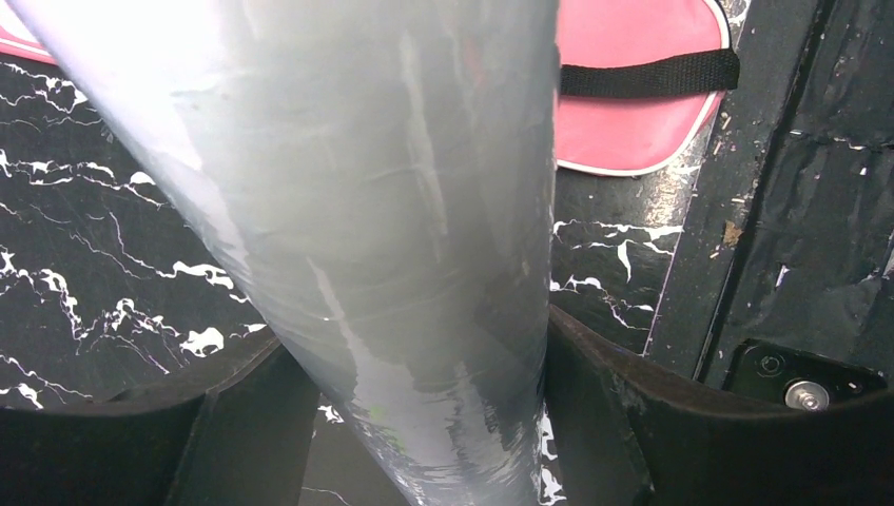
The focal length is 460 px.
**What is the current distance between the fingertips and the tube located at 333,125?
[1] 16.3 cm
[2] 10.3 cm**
[2] 10.3 cm

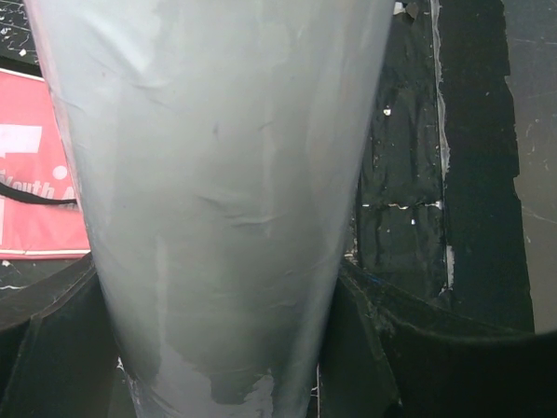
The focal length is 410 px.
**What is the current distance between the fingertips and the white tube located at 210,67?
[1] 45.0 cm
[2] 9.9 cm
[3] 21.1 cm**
[2] 9.9 cm

